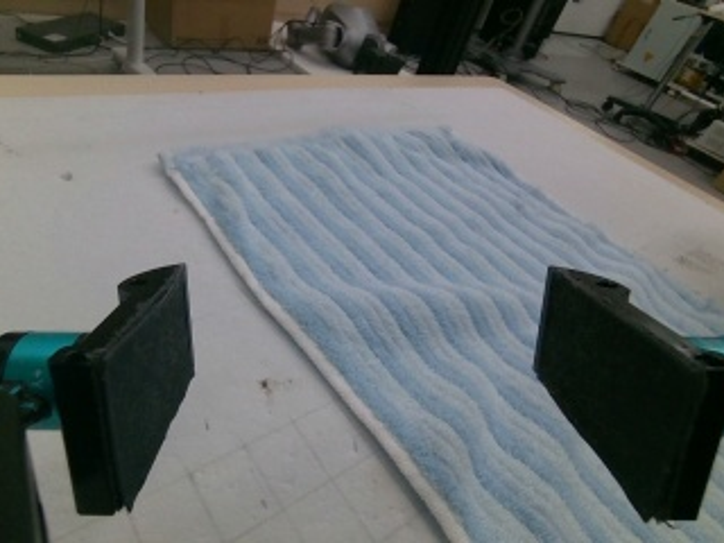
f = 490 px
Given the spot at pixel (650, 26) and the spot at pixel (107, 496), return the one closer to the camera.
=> The spot at pixel (107, 496).
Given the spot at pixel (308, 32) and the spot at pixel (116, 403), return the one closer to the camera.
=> The spot at pixel (116, 403).
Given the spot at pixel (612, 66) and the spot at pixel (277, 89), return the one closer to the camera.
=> The spot at pixel (277, 89).
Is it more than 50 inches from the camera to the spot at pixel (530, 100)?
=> No.
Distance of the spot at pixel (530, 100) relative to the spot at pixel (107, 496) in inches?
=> Around 24.7 inches.
